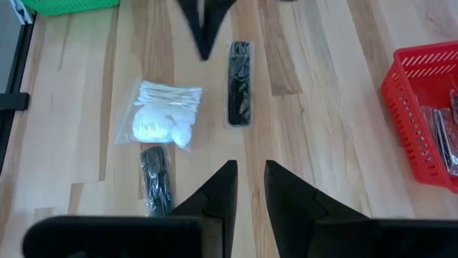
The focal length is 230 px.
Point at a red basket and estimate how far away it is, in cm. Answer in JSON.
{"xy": [422, 78], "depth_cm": 29.1}
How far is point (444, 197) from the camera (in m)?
0.253
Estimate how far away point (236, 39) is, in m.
0.338
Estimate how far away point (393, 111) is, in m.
0.275
